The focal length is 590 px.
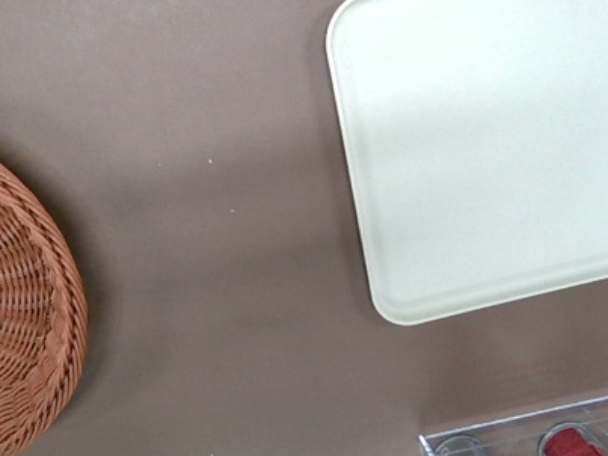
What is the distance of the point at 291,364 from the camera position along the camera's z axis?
0.51 metres

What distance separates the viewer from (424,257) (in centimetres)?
49.6

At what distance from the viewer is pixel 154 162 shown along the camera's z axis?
45.0 cm

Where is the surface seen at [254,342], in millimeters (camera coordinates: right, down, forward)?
(-44, 99, 502)

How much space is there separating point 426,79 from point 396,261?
0.14 meters

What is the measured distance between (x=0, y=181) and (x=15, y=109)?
0.07 meters

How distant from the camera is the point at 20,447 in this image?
1.441ft

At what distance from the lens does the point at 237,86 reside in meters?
0.44

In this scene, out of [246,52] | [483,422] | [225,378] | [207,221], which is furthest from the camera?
[483,422]

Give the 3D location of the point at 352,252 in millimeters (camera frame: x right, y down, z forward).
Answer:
(39, 21, 491)

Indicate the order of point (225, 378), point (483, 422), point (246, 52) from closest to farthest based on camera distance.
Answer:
point (246, 52) → point (225, 378) → point (483, 422)

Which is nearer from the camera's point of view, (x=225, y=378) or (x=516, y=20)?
(x=516, y=20)

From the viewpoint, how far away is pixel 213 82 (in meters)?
0.44

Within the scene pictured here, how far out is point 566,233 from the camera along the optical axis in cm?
50.7

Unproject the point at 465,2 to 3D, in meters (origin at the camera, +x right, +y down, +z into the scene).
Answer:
(0.115, -0.162, 0.446)

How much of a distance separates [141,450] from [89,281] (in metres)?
0.17

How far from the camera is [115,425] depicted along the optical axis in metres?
0.51

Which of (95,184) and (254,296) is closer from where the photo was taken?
(95,184)

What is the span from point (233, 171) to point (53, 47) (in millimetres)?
157

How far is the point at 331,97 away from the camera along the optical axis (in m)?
0.46

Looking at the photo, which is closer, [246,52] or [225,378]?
[246,52]

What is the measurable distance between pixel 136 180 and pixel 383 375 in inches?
10.83

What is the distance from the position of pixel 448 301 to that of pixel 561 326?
11.3cm
